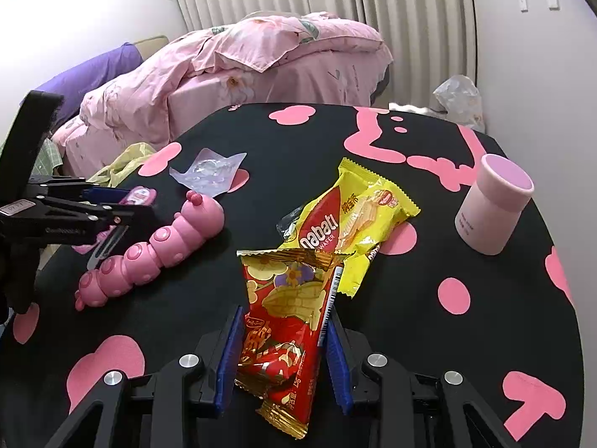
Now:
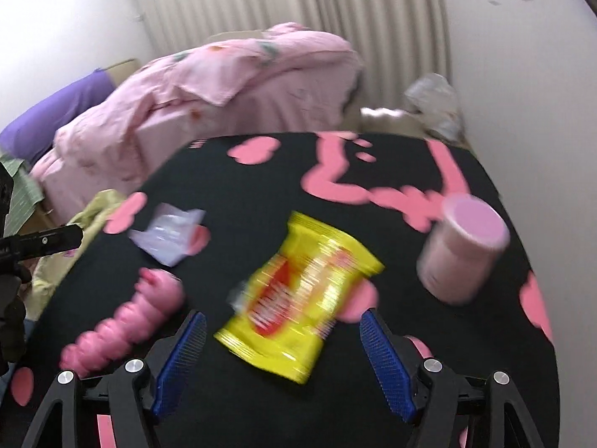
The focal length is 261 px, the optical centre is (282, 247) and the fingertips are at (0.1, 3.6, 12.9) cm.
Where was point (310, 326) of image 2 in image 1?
[358, 253]
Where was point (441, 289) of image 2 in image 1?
[473, 236]
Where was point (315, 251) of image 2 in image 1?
[361, 192]
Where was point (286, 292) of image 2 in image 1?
[335, 224]
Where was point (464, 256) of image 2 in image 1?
[500, 203]
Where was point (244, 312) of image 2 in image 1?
[296, 238]
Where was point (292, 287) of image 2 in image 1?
[340, 220]
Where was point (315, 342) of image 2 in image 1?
[365, 263]
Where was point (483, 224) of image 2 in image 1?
[516, 177]
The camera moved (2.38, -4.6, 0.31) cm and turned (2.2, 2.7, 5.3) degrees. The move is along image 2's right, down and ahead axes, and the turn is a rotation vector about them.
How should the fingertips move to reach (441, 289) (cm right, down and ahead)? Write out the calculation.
Same point in image 1: (473, 236)
Lens distortion: too large to triangulate
Depth by eye ≈ 16.7 cm
Right of the camera ≈ 11.9 cm
Down from the camera ≈ 3.2 cm
Offset = (right, down, depth) - fingertips = (11.9, 3.2, 16.7) - (0.1, 3.6, 12.9) = (11.8, -0.4, 3.8) cm
Between the fingers? no
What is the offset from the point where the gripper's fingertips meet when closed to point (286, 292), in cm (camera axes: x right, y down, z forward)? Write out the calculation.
Same point in image 1: (335, 224)
Lens distortion: small
Corrected for the turn = (335, 224) rotated by (-2.2, -2.7, -5.3) degrees = (320, 230)
Disparity in y = 230 - 292 = -62 px
Pixels from centre = 230 - 247 = -17 px
Depth = (focal length · move down - pixels from centre · move ahead) / disparity = (261 · (-4.6) - (-17) · 0.31) / (-62) = (-1200.6 - (-5.27)) / (-62) = -1195.33 / (-62) = 19.3 cm
Right of the camera = (x - centre x) · depth / focal length = (286 - 282) · 19.3 / 261 = 0.3 cm
Down from the camera = (y - centre y) · depth / focal length = (292 - 247) · 19.3 / 261 = 3.3 cm
Offset = (right, down, depth) - fingertips = (0.3, 3.3, 19.3) - (0.1, 3.6, 12.9) = (0.2, -0.3, 6.4) cm
Between the fingers? no
